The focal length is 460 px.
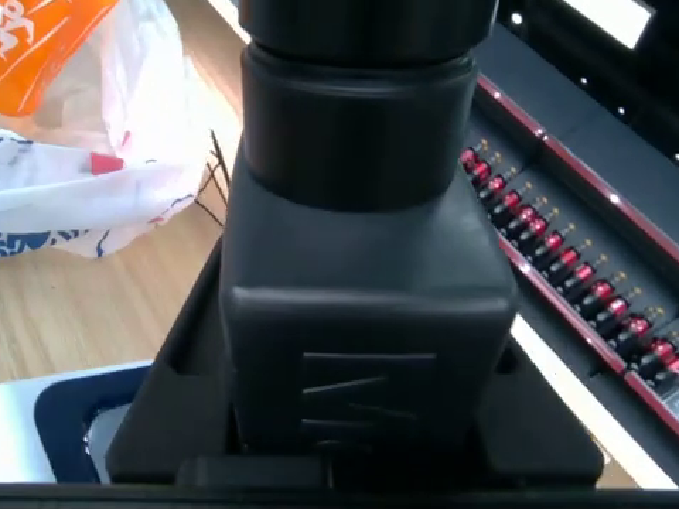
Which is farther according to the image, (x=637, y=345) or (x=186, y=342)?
(x=637, y=345)

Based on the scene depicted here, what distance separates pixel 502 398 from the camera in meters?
0.079

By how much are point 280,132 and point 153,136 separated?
287 mm

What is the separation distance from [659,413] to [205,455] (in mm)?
2112

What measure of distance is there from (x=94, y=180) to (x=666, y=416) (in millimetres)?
2076

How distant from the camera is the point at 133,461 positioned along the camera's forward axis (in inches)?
2.49

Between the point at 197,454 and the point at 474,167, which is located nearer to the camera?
the point at 197,454

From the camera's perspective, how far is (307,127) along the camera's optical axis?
60mm

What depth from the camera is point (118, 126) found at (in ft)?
1.050

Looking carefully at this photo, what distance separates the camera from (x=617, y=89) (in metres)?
2.152

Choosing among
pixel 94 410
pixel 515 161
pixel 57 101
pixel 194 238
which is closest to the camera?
pixel 94 410

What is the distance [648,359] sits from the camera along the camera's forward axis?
1.811 m

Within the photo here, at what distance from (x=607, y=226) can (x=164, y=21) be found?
6.799 feet

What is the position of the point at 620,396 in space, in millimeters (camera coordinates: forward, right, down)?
(1808, 1038, 531)

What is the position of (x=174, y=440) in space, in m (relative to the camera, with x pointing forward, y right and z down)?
(0.067, -0.025, 0.028)

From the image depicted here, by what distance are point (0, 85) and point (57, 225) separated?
124 mm

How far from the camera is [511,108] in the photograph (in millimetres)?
2170

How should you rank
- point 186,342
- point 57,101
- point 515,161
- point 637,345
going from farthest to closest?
point 515,161 > point 637,345 > point 57,101 > point 186,342

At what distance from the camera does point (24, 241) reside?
0.680 ft

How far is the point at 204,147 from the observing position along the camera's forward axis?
31.6cm

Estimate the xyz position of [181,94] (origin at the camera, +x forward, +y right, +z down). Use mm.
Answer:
(325, -116, -118)

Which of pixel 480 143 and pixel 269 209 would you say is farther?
pixel 480 143

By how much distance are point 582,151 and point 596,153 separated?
5.5cm
